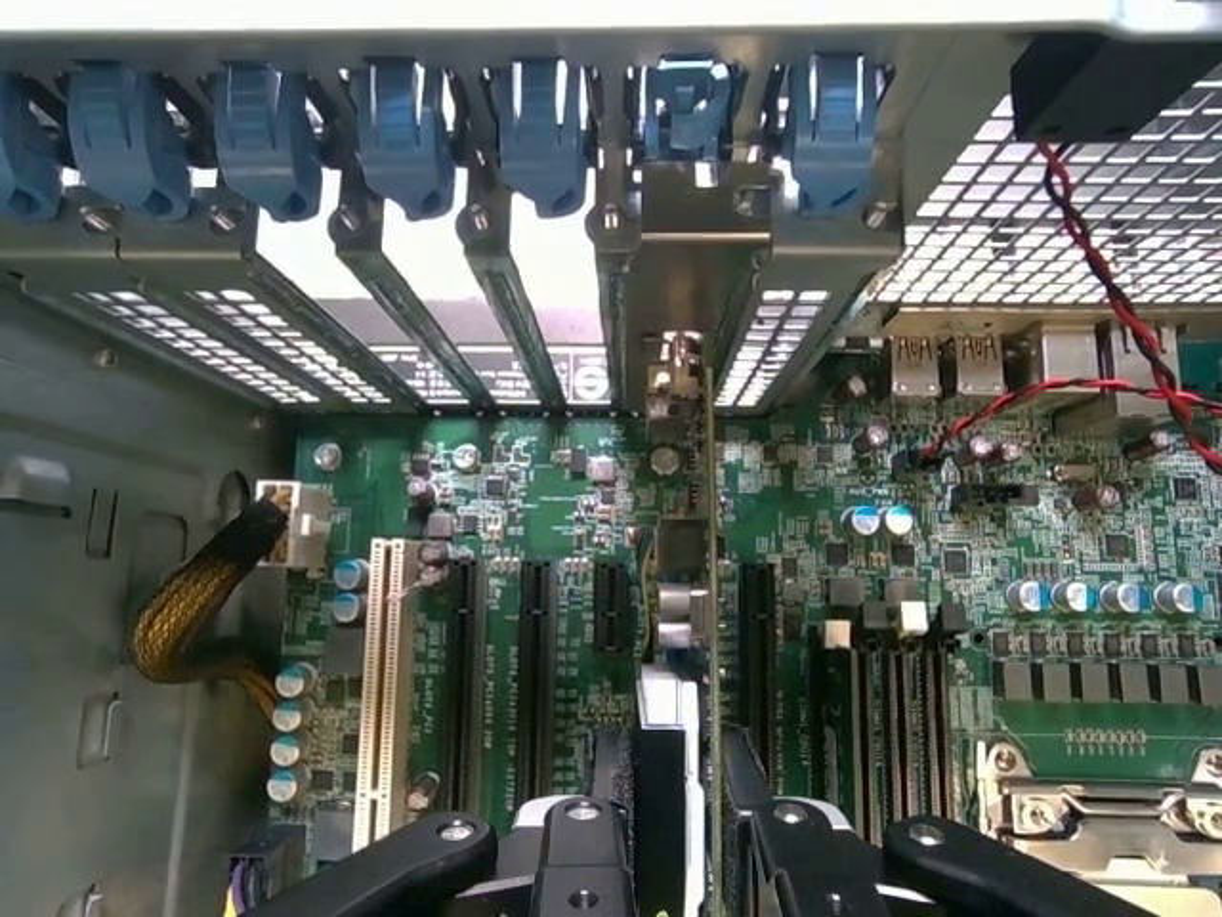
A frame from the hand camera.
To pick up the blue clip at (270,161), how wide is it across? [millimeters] Approx. 14 millimeters.
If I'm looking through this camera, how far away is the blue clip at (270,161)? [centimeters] Approx. 10.7 centimeters.
